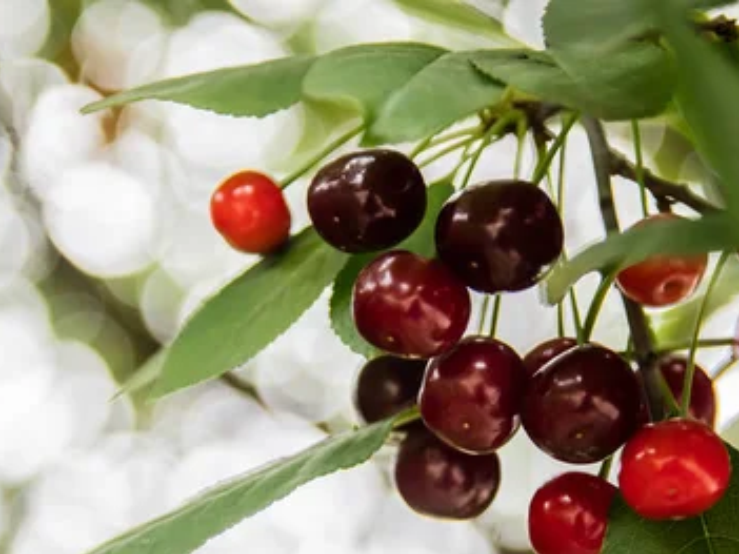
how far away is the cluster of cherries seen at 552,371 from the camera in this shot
30.4 centimeters

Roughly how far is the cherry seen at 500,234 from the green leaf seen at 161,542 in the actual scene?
7.1 centimeters

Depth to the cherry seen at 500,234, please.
29.8 centimeters

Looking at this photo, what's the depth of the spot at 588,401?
29.6 centimeters

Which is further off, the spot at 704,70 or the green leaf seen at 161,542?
the green leaf seen at 161,542

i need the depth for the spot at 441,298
31.2 centimeters

